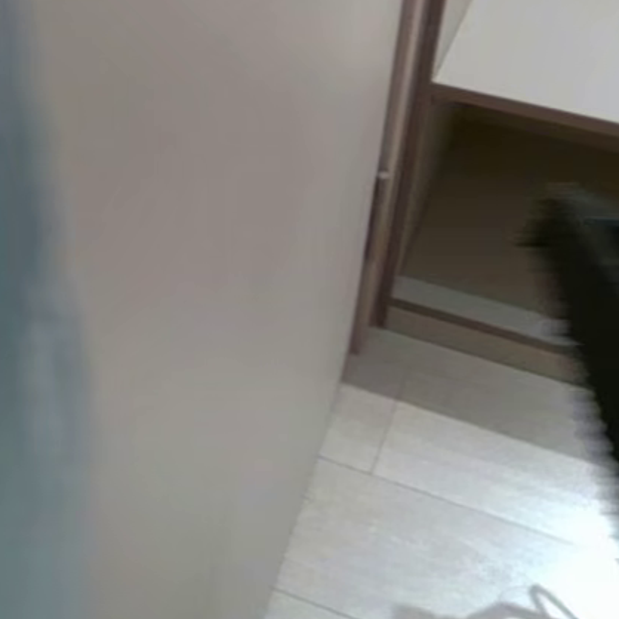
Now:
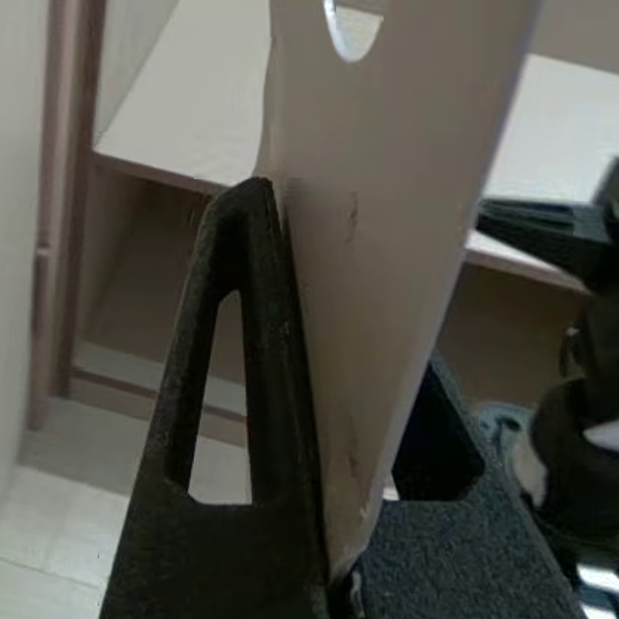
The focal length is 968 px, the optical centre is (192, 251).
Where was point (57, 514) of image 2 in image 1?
[380, 427]
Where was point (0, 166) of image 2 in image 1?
[373, 76]
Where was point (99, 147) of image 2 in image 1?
[437, 78]
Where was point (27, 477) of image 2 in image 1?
[351, 394]
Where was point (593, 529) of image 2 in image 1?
out of view
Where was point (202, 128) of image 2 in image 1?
[527, 63]
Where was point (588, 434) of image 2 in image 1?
out of view
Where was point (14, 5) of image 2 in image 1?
out of view
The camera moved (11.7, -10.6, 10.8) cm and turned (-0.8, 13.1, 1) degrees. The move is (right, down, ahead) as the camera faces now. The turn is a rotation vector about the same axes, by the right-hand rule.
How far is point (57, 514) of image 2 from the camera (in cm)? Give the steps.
Same point in image 1: (380, 427)
Lens distortion: small
With the camera's turn undone = (380, 427) rotated by (0.8, -13.1, -1) degrees = (159, 409)
Parallax in y = 409 - 514 = -105 px
Pixels from centre = 409 - 251 = 158 px
Depth = (focal length * move down - pixels from centre * move ahead) / parallax = (968 * (-10.6) - 158 * 10.8) / (-105) = (-10260.8 - 1706.4) / (-105) = -11967.2 / (-105) = 114.0 cm
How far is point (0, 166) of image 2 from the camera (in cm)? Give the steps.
Same point in image 1: (373, 76)
Lens distortion: small
With the camera's turn undone = (373, 76) rotated by (0.8, -13.1, -1) degrees = (147, 64)
Parallax in x = 147 - 0 = 147 px
Pixels from centre = 147 - 192 = -45 px
Depth = (focal length * move right - pixels from centre * move ahead) / parallax = (968 * 11.7 - (-45) * 10.8) / 147 = (11325.6 - (-486)) / 147 = 11811.6 / 147 = 80.4 cm
